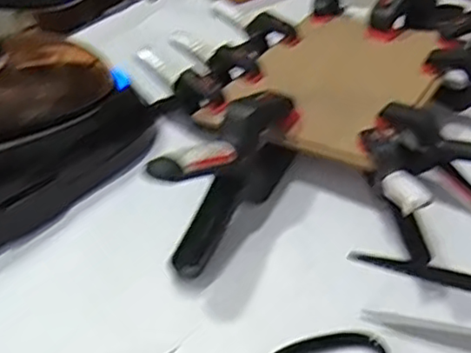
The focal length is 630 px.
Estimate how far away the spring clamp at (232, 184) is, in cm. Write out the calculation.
Edge pixels: (299, 115), (172, 260)
Real span: about 15.0 cm
Apparent span = sqrt((299 - 172)^2 + (260 - 115)^2) = 193 px
Distance from the camera = focal length * real span / apparent span = 630 * 15.0 / 193 = 49.0 cm
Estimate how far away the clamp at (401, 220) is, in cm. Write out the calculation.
Edge pixels: (365, 130), (415, 263)
Real span: about 10.8 cm
Apparent span = sqrt((415 - 365)^2 + (263 - 130)^2) = 142 px
Distance from the camera = focal length * real span / apparent span = 630 * 10.8 / 142 = 47.9 cm
